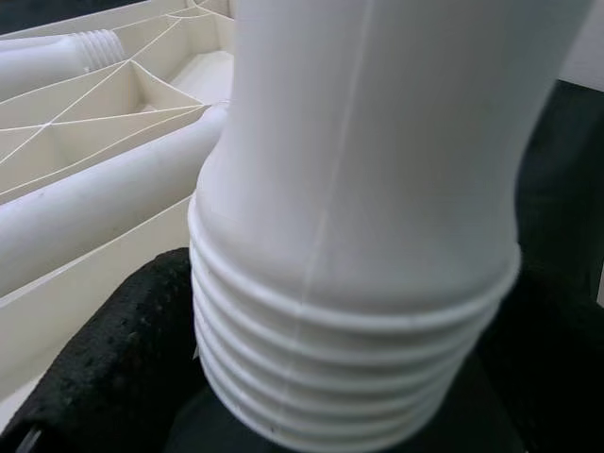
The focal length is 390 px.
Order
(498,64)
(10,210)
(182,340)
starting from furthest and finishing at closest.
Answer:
(10,210) > (182,340) > (498,64)

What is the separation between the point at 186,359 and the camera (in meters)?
0.071

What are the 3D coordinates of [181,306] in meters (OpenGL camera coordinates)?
(-0.023, -0.015, -0.071)

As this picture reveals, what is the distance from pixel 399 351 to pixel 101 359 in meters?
0.044

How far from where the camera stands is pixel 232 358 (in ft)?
0.208

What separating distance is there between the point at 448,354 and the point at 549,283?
0.087 ft

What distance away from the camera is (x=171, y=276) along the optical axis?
72 millimetres

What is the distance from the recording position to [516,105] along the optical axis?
50 millimetres

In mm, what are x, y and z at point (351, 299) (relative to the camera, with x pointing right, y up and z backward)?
(6, -11, -54)

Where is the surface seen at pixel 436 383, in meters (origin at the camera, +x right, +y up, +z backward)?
(0.022, -0.027, -0.066)

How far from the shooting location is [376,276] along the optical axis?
54mm

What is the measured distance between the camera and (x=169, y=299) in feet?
0.224

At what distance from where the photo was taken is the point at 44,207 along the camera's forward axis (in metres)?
0.133

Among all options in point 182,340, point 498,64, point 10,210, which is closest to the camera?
point 498,64

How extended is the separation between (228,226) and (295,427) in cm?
3.6

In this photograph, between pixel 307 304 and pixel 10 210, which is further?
pixel 10 210

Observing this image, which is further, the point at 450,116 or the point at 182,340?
the point at 182,340

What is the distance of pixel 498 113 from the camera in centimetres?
4.9

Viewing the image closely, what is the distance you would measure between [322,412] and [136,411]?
0.029m

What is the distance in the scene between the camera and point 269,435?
69 millimetres

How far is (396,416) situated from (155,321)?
44mm

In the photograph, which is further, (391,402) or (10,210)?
(10,210)
